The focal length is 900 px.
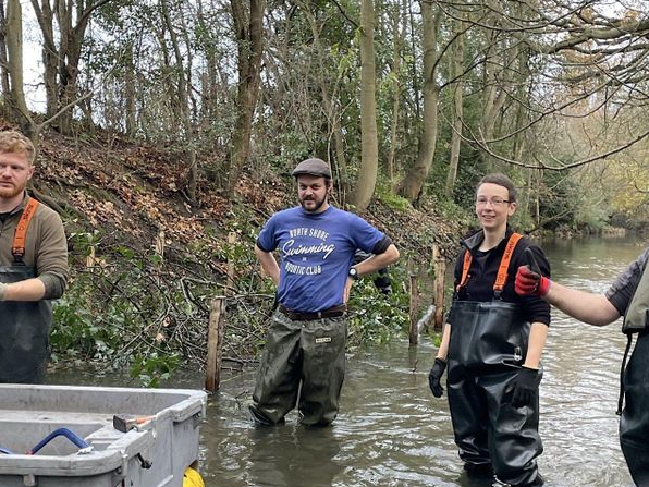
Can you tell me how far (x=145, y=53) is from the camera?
16347 mm

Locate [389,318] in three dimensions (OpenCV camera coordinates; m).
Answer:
(0.84, 0.98, 11.77)

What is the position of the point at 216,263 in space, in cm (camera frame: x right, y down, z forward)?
(-149, 27, 1233)

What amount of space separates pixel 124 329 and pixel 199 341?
821 mm

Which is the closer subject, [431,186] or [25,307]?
[25,307]

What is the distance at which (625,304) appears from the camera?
435 cm

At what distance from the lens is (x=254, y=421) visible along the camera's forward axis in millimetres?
7080

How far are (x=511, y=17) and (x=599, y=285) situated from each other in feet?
40.6

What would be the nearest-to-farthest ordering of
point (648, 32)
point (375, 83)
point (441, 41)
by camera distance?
point (648, 32), point (375, 83), point (441, 41)

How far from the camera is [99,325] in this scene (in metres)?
8.95

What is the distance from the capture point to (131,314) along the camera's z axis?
30.5ft

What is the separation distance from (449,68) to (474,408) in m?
22.0

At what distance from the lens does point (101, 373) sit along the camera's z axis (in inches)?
346

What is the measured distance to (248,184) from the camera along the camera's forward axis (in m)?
17.8

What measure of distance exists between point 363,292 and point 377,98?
38.2 ft

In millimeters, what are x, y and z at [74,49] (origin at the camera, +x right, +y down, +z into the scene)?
(-4514, -3494, 16209)

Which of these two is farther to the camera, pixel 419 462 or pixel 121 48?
pixel 121 48

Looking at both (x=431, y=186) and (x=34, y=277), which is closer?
(x=34, y=277)

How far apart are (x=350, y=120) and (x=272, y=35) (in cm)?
494

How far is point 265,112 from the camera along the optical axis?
17412mm

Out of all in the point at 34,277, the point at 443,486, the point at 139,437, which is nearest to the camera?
the point at 139,437

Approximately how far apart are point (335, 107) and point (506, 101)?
267 inches

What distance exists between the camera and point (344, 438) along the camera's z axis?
6.88m
